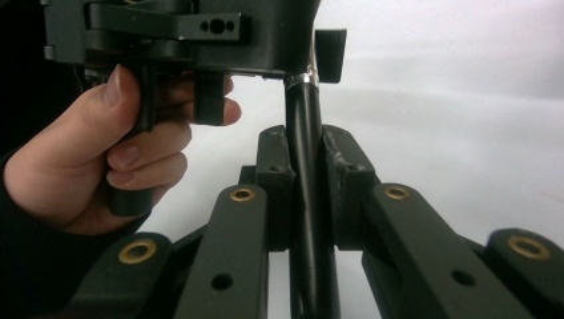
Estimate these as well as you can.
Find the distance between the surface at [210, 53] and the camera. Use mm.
102 mm
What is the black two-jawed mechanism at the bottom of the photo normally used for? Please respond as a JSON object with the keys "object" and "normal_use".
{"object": "gripper", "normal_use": "grasping and holding objects"}
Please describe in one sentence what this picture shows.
A black two-jawed gripper closes around a dark, glossy rod, while a person's hand at the left holds the grip of a black device against a pale background.
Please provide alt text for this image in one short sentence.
A black gripper holds a dark rod beside a hand grasping a black device.
